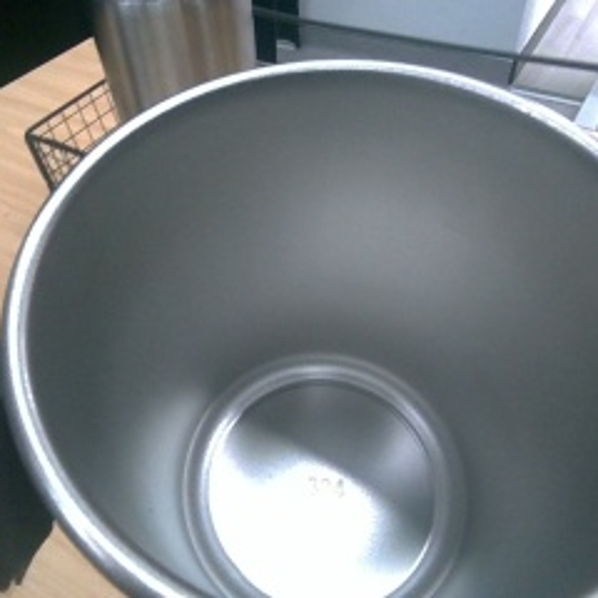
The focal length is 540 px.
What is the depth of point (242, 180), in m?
0.094
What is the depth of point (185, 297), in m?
0.098
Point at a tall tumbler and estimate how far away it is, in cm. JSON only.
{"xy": [173, 43], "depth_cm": 26.7}
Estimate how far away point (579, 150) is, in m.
0.080
